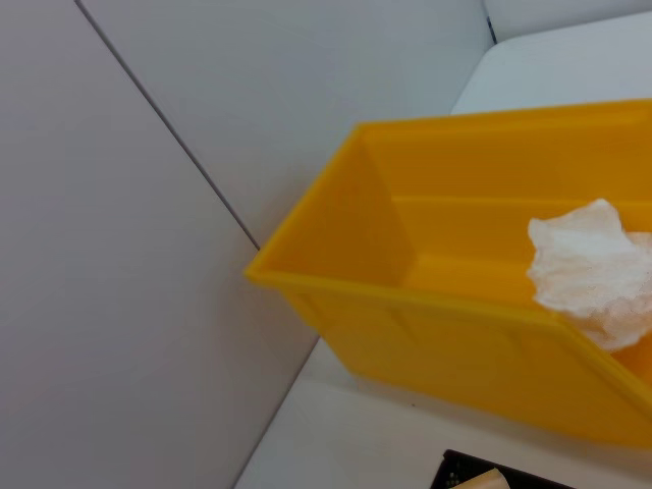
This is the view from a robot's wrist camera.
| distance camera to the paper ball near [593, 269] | 33 cm. |
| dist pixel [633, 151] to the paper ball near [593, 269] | 6 cm. |
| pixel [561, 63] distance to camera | 58 cm. |
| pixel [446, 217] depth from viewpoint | 43 cm. |
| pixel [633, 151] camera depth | 32 cm. |
